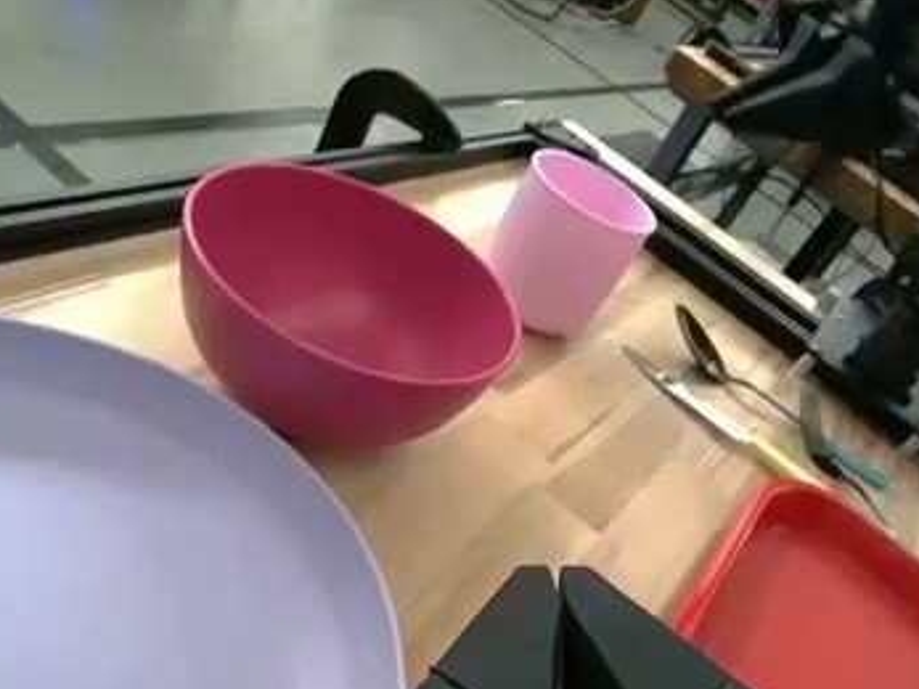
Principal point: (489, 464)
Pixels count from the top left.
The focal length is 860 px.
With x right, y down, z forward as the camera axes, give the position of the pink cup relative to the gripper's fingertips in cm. 4.3, -15.7, 39.0
